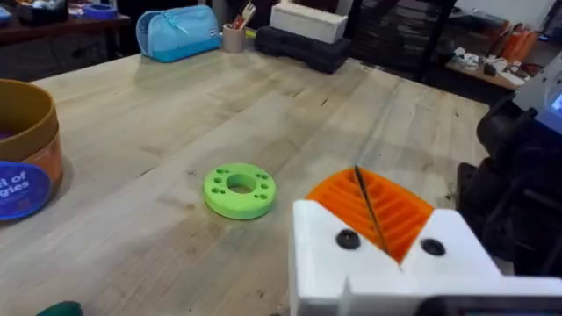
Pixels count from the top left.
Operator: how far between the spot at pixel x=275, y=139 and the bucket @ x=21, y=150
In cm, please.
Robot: Looks like 33.3 centimeters.
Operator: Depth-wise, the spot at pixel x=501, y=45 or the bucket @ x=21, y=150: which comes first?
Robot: Going with the bucket @ x=21, y=150.
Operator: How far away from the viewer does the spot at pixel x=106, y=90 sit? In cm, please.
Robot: It's about 56.9 centimeters away.
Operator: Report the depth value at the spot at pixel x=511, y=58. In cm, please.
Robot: Looks like 164.5 centimeters.
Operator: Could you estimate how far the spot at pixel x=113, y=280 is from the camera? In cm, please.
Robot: Depth: 29.4 centimeters.
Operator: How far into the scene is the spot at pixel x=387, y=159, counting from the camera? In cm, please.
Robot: Estimated at 54.1 centimeters.
